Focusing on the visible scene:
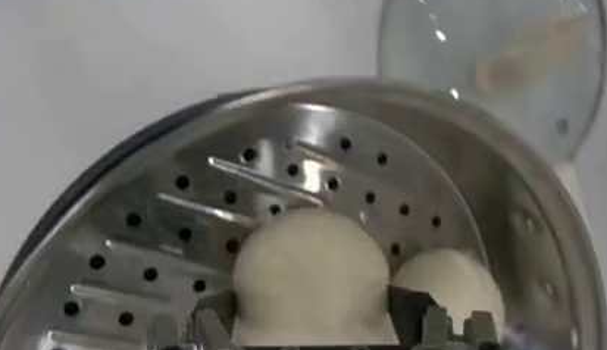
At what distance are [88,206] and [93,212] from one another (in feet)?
0.06

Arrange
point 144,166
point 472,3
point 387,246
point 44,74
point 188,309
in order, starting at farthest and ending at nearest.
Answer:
point 472,3, point 44,74, point 387,246, point 188,309, point 144,166

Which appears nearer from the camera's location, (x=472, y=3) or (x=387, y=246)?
(x=387, y=246)

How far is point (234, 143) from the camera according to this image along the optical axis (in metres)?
0.24

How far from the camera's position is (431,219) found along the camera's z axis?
11.52 inches

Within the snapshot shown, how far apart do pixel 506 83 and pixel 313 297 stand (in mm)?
326

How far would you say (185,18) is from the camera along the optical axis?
0.37 meters

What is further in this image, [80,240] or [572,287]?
[572,287]

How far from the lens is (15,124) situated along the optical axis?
0.33 meters

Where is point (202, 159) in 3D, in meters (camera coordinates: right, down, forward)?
(-0.049, -0.007, 0.235)

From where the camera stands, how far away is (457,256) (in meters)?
0.28

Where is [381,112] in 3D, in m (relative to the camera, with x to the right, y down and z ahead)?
(0.041, -0.033, 0.257)

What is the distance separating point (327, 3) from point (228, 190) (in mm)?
243

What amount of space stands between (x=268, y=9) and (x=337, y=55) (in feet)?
0.23

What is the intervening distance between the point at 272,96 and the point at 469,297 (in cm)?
16.4

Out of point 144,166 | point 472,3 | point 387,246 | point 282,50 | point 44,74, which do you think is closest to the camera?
point 144,166

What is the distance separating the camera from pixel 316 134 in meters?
0.26

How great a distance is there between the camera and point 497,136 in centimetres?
22.0

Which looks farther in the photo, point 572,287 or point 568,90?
point 568,90

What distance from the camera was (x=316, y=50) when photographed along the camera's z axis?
0.42 meters

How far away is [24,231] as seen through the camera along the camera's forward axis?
336 mm

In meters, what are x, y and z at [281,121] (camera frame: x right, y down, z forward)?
(-0.011, -0.027, 0.248)

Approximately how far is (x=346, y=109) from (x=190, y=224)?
101 millimetres
